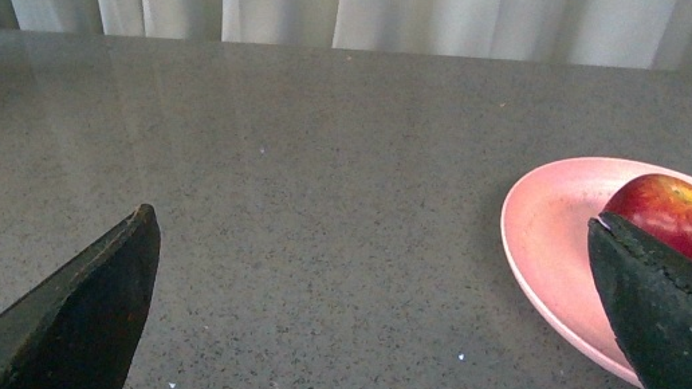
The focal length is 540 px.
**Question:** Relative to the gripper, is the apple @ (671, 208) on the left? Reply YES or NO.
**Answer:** NO

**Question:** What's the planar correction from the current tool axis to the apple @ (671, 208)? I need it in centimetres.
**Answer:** right: 22.7; down: 16.2

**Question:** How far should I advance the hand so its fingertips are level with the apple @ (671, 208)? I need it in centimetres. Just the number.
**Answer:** 19.9

